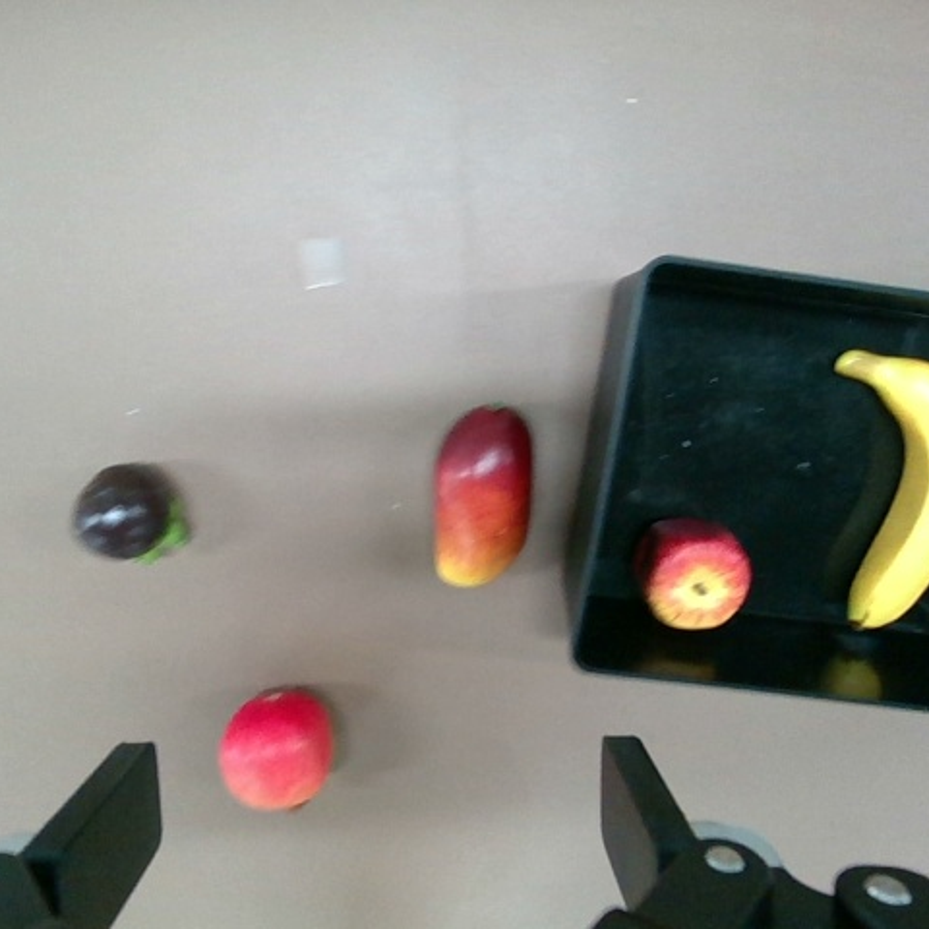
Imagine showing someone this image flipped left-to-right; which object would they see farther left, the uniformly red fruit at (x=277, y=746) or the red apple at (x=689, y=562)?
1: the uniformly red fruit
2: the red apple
2
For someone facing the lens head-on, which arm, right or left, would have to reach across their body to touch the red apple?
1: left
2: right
2
